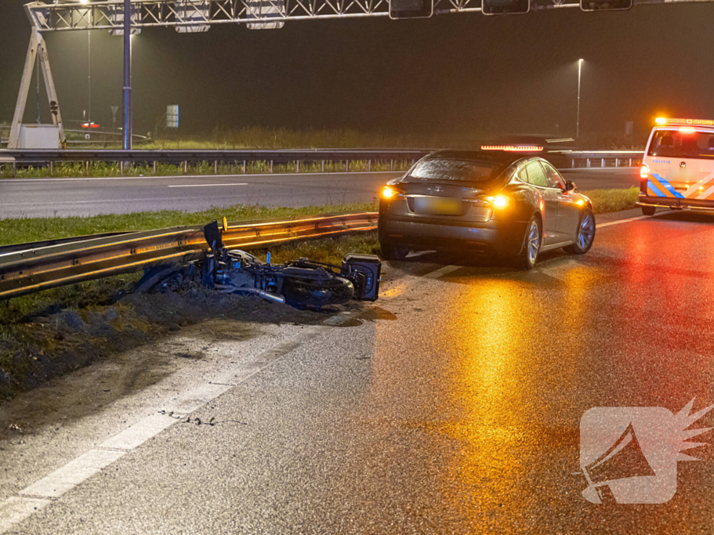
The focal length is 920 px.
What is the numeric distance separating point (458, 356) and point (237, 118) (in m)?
65.1

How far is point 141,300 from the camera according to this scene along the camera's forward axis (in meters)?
8.21

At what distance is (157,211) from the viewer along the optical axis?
53.5ft

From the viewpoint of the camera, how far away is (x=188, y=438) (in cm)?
481

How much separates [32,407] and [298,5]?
30.9 metres

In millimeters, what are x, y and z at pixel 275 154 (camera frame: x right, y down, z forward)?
(-2954, -4091, 33348)

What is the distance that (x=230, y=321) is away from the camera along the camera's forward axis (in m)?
7.92

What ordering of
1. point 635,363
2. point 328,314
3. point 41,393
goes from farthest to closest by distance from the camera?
point 328,314 → point 635,363 → point 41,393

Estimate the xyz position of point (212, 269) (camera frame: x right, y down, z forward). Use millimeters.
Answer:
(-1340, 22, 8549)

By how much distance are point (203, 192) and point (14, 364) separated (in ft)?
53.7

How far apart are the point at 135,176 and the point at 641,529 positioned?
85.0 feet

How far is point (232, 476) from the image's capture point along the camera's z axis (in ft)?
14.0

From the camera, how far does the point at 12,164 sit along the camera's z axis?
88.0 feet

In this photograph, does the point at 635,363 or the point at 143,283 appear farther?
the point at 143,283

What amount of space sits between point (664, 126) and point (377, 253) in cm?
972

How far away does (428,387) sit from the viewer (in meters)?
5.98

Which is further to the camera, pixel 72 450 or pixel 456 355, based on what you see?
pixel 456 355

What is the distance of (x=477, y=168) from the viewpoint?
1145 cm

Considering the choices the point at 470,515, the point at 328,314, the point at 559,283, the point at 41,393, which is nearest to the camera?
the point at 470,515

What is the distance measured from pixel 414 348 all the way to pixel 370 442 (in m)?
2.33

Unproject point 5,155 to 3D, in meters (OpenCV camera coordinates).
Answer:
(-10.69, -3.40, 27.95)

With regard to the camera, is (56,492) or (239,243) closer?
(56,492)

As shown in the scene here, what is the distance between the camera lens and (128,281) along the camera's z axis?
902cm
